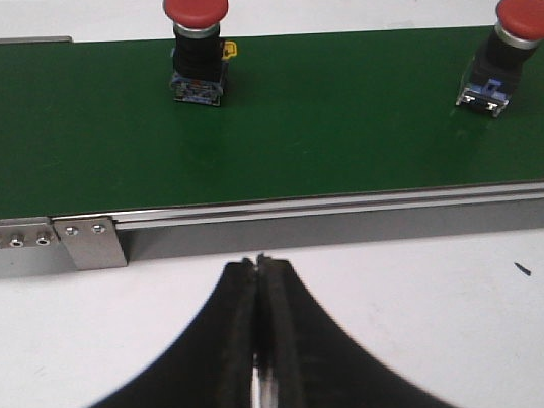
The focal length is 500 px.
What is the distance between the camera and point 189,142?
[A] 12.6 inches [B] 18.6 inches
[A]
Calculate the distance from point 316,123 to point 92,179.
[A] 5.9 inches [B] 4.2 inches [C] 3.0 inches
[A]
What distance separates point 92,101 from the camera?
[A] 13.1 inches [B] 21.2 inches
[A]
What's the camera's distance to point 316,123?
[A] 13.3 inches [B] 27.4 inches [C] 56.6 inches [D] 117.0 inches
[A]
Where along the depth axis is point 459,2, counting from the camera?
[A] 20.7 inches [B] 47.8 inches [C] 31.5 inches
[A]
